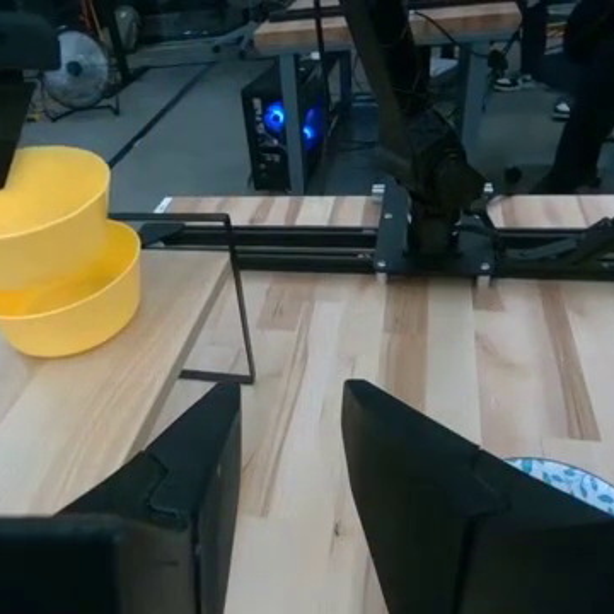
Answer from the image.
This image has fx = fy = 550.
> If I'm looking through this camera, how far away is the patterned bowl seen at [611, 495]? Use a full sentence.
Looking through the camera, the patterned bowl seen at [611, 495] is about 340 mm away.
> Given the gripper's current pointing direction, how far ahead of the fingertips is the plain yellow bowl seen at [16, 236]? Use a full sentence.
Along the gripper's pointing direction, the plain yellow bowl seen at [16, 236] lies ahead of the fingertips by 198 mm.
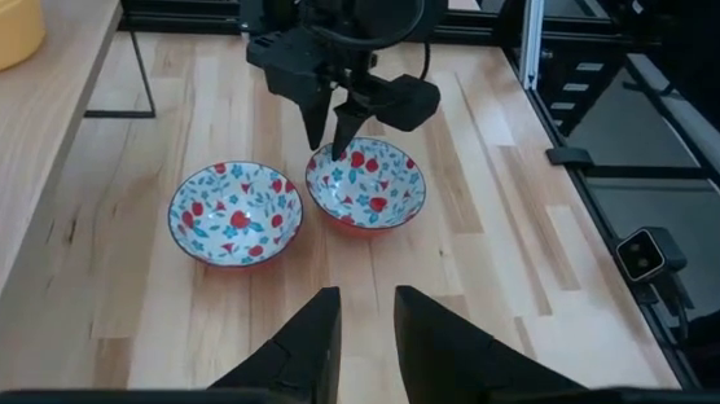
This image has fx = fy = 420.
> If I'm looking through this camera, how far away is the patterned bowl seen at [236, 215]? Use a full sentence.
Looking through the camera, the patterned bowl seen at [236, 215] is about 431 mm away.
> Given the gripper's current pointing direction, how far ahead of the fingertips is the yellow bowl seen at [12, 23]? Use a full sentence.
Along the gripper's pointing direction, the yellow bowl seen at [12, 23] lies ahead of the fingertips by 239 mm.
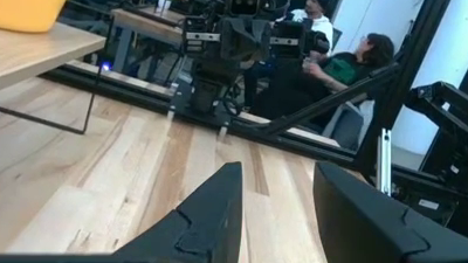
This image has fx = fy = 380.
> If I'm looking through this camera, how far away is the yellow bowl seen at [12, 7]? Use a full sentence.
Looking through the camera, the yellow bowl seen at [12, 7] is about 373 mm away.
